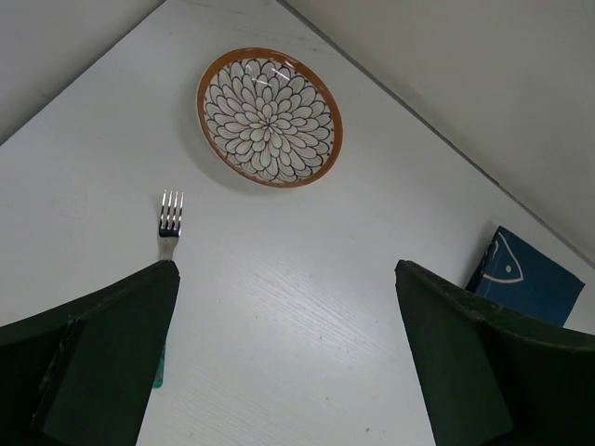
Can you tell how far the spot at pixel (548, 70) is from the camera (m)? 0.505m.
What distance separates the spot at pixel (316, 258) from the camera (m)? 0.490m.
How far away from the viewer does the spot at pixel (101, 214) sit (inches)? 15.6in.
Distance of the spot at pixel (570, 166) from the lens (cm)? 61.3cm.
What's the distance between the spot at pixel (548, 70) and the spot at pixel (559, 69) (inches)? 0.5in.
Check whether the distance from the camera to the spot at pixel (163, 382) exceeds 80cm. No.
